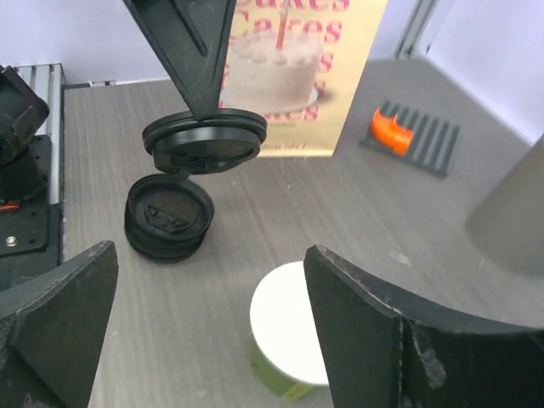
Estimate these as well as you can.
* **Euclidean distance to the lid at <170, 207> from fingertips:** 26 centimetres.
